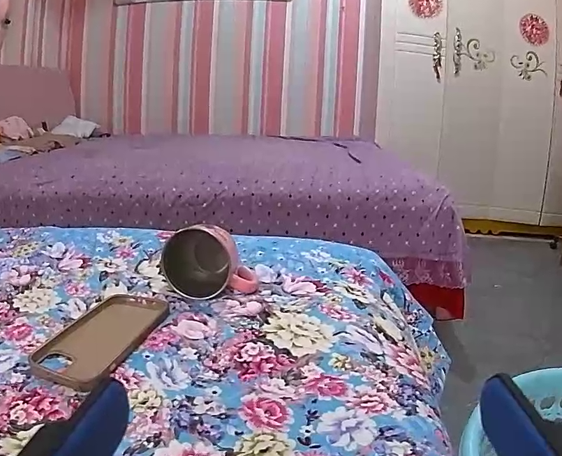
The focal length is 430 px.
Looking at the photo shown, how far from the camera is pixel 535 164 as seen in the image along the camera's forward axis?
2.412 meters

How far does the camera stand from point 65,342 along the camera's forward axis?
345 mm

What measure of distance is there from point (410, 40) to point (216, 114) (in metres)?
1.454

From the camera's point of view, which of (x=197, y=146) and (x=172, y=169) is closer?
(x=172, y=169)

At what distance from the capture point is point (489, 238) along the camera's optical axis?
8.056ft

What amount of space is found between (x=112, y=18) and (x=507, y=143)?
293.8cm

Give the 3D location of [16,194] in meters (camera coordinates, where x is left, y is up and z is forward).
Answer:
(0.828, 0.116, 1.162)

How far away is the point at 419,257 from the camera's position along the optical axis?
1139 millimetres

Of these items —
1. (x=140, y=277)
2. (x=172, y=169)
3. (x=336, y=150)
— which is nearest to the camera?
(x=140, y=277)

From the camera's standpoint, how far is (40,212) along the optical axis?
1157 millimetres

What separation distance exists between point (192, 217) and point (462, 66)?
78.12 inches

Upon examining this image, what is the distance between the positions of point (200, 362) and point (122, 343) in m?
0.073

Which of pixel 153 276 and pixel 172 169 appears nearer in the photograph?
pixel 153 276

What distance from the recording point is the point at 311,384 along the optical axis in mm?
313

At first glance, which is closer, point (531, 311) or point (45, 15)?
point (531, 311)

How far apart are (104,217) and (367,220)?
742mm

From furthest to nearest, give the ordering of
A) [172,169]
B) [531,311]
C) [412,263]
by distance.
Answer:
[531,311] → [172,169] → [412,263]

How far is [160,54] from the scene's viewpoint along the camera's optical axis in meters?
2.914

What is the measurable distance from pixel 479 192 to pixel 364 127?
898mm

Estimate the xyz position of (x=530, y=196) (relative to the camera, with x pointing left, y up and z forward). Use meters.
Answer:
(-1.623, 0.222, 2.469)

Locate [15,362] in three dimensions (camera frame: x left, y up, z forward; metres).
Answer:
(0.232, -0.113, 0.308)

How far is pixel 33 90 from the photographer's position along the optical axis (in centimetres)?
243.2

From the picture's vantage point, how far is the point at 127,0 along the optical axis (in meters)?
2.784
